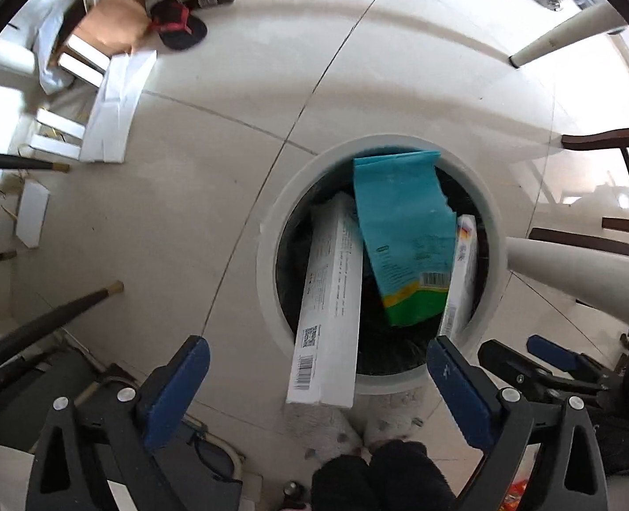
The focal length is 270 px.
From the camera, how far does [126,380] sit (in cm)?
48.1

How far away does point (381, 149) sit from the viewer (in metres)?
0.242

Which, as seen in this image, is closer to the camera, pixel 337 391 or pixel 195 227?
pixel 337 391

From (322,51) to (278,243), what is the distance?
18.11 inches

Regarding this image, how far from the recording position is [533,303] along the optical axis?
1.941ft

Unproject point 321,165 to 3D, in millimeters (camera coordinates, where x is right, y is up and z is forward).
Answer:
(7, 83, 240)

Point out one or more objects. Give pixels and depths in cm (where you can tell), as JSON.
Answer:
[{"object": "white printed medicine box", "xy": [462, 277]}, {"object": "white tapered table leg", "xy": [579, 268]}, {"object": "long white box", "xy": [332, 304], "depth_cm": 22.5}, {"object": "black-and-red slipper", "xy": [178, 26]}]

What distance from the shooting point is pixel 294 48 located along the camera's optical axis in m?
0.440

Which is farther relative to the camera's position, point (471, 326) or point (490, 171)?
point (490, 171)

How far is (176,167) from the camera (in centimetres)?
46.1

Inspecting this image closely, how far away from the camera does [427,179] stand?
0.232 meters

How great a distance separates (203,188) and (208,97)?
0.624 feet

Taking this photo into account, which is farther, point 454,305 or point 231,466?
point 231,466

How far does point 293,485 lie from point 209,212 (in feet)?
2.450

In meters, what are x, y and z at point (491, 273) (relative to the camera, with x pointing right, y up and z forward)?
(0.188, -0.018, 0.243)

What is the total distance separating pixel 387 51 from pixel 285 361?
28.01 inches

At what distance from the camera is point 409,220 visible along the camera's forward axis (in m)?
0.241

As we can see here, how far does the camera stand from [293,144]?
474 mm
